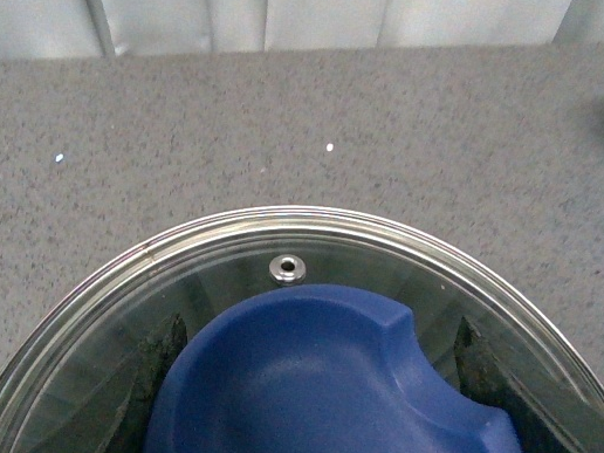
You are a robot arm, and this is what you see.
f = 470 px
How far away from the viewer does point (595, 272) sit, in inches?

Roughly 11 in.

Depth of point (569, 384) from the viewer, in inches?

Roughly 5 in.

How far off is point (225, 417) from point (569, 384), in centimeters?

Roughly 10 cm.

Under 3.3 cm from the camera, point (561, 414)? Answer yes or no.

No.

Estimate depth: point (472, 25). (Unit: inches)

Roughly 16 in.

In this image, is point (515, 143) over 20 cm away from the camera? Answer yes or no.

Yes.

